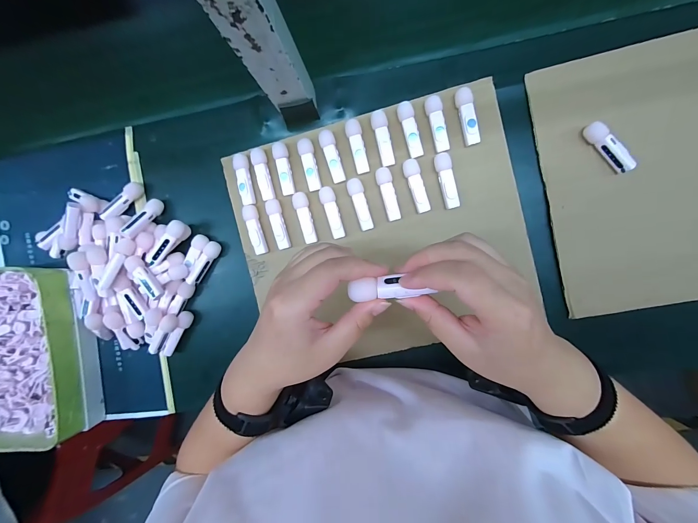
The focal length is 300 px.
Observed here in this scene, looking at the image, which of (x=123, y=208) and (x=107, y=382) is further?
(x=107, y=382)

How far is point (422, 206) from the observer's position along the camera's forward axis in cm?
35.6

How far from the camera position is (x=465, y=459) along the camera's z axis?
0.698 feet

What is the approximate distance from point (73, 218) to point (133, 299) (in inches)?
4.93

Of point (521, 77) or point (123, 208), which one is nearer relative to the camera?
point (521, 77)

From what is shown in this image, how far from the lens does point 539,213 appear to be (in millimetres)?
349

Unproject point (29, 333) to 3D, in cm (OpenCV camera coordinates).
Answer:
(-40.8, 9.2, 37.9)

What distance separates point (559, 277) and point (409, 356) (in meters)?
0.201

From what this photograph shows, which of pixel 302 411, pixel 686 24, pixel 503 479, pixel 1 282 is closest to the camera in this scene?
pixel 503 479

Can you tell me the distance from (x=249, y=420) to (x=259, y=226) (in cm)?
22.2

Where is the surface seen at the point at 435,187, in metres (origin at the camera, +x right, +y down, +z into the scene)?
(0.105, -0.089, 0.360)

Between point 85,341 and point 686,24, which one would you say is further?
point 85,341

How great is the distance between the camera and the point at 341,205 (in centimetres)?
37.3

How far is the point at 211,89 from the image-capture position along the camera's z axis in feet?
1.988

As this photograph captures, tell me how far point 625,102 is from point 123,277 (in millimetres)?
630

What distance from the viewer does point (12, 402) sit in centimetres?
39.0

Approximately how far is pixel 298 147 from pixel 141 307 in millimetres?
294

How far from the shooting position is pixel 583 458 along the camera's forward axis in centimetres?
22.6

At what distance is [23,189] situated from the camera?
0.445 metres

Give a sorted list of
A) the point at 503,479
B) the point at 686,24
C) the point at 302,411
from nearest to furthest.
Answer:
the point at 503,479 < the point at 302,411 < the point at 686,24

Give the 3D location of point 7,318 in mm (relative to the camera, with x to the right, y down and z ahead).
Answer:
(-437, 73, 380)

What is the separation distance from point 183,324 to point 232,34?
340 millimetres

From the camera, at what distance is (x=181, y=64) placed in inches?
22.05
